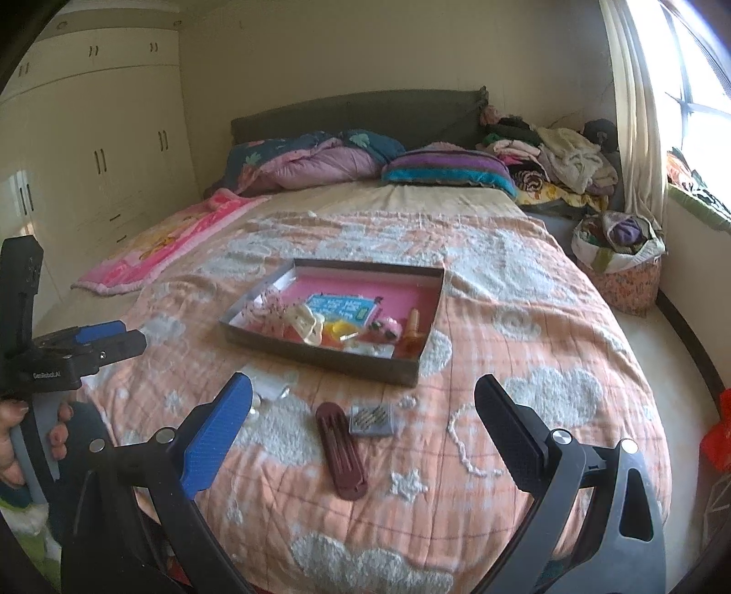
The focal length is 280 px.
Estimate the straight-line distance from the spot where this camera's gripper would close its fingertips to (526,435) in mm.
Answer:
78

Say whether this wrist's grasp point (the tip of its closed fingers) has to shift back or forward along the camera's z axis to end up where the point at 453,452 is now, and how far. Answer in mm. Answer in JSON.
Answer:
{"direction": "forward", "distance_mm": 105}

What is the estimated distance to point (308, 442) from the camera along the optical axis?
26.7cm

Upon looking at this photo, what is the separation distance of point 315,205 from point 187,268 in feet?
1.879

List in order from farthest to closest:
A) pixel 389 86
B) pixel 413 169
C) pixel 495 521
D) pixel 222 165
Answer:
pixel 222 165, pixel 389 86, pixel 413 169, pixel 495 521

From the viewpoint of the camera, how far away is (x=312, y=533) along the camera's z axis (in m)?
0.185

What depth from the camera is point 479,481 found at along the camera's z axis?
204 mm

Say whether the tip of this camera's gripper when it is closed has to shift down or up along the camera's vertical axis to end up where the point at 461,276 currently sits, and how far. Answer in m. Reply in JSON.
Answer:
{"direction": "up", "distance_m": 0.078}

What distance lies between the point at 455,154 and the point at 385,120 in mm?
958

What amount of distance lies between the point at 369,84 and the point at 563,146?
1.537 meters

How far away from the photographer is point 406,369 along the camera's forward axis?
0.965ft

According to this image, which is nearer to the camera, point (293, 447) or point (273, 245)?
point (293, 447)

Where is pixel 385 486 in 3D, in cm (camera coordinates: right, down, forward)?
(2.0, 17.2, 21.6)

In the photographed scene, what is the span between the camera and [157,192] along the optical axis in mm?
2031

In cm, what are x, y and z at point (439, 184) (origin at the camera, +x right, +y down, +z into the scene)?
(35.3, -53.4, 119.7)

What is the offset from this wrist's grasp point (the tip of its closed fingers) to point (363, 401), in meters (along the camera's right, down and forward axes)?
(-0.001, 0.078, 0.173)

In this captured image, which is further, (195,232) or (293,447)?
(195,232)

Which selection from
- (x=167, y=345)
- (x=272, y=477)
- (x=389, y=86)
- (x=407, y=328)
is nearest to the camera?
(x=272, y=477)

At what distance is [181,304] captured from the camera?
20.09 inches

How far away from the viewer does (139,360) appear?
0.371m

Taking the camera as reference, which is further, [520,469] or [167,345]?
[167,345]

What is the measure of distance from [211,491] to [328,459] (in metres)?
0.139

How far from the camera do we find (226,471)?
232 mm

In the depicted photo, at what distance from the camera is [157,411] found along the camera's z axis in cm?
29.0

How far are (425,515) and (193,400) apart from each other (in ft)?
1.015

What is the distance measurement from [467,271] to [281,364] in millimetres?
379

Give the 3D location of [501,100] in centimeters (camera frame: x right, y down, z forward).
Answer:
(107.9, -156.0, 158.2)
